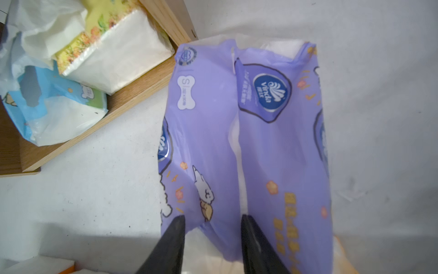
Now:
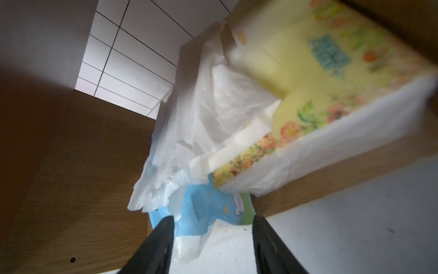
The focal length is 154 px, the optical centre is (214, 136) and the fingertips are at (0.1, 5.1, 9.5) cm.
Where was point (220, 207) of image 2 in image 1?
[65, 87]
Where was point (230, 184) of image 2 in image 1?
[69, 70]
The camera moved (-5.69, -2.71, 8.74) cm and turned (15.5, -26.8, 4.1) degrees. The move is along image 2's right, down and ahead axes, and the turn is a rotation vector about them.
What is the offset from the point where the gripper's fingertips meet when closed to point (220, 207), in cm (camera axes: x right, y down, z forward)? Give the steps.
In image 1: (65, 87)
Lens distortion: small, but non-square pixels can throw off triangulation
Depth by eye ≈ 8.8 cm
Right of the camera ≈ 0.4 cm
Down from the camera ≈ 3.8 cm
From the fingertips = (right, down, depth) − fingertips = (0.4, 3.8, 8.8) − (0.1, 5.1, 9.5) = (0.3, -1.3, -0.7) cm
Between the fingers? maybe
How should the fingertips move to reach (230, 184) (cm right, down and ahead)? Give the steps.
In image 1: (69, 70)
Lens distortion: small
With the camera's turn undone = (69, 70) rotated by (-15.5, 26.8, -4.1) degrees = (171, 131)
Parallax in x = 171 − 230 = -59 px
Pixels from centre = 171 − 214 = -43 px
Depth = (focal length × move right − pixels from centre × move ahead) ÷ parallax = (154 × (-5.69) − (-43) × 8.74) ÷ (-59) = (-876.26 − (-375.82)) ÷ (-59) = -500.44 ÷ (-59) = 8.5 cm
Right of the camera = (x − centre x) × depth ÷ focal length = (230 − 214) × 8.5 ÷ 154 = 0.9 cm
Down from the camera = (y − centre y) × depth ÷ focal length = (184 − 136) × 8.5 ÷ 154 = 2.6 cm
From the fingertips = (right, down, depth) − fingertips = (0.9, 2.6, 8.5) − (0.1, 5.1, 9.5) = (0.8, -2.5, -1.0) cm
Between the fingers? no
